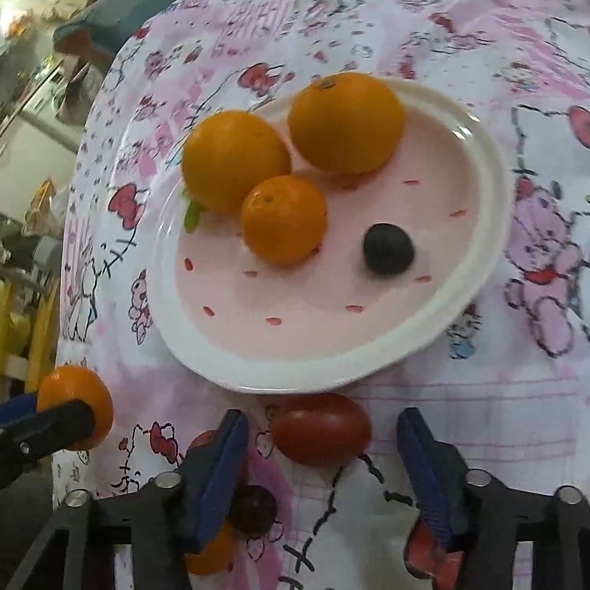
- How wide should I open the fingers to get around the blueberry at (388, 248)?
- The blueberry at (388, 248) has a width of 2.2 centimetres.
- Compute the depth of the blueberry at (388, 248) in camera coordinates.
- The distance between the lens and the blueberry at (388, 248) is 13.4 centimetres.
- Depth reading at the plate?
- The distance from the camera to the plate is 14.8 centimetres.
